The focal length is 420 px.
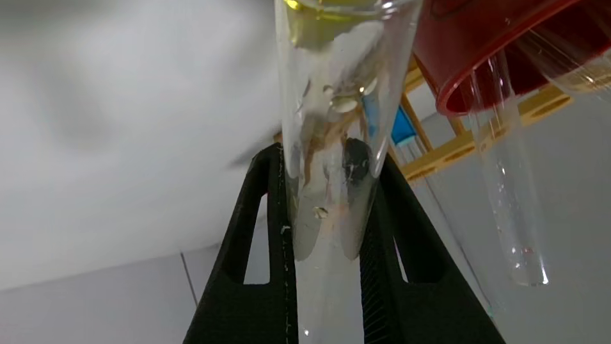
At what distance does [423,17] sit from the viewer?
0.139 metres

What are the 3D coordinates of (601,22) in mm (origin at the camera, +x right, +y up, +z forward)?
(105, 53, 152)

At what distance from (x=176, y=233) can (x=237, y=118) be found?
0.321 m

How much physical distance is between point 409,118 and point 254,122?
0.389 ft

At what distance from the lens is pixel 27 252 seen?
1.337 ft

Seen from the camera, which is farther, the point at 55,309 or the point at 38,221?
the point at 55,309

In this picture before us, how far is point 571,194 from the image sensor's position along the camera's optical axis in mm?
424

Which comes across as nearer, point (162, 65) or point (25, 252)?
point (162, 65)

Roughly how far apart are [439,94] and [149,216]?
15.04 inches

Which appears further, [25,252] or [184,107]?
[25,252]

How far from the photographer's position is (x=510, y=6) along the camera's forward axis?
0.115 meters

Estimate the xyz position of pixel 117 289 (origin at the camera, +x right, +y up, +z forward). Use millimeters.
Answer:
(-279, -173, 601)

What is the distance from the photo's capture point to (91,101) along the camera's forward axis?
0.721 ft

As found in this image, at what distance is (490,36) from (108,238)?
1.513 ft

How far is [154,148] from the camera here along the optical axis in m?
0.305

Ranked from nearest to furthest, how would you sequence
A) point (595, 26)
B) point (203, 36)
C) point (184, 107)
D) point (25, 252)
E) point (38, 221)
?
point (595, 26) → point (203, 36) → point (184, 107) → point (38, 221) → point (25, 252)

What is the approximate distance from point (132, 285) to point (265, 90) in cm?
46.6

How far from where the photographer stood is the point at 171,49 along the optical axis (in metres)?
0.207

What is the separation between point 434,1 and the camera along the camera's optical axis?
13.3 cm

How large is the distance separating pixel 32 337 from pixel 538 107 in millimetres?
592

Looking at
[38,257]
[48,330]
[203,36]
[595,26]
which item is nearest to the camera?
[595,26]

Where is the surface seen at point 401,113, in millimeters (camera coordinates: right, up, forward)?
(68, 42, 303)

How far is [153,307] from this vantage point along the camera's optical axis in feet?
2.055
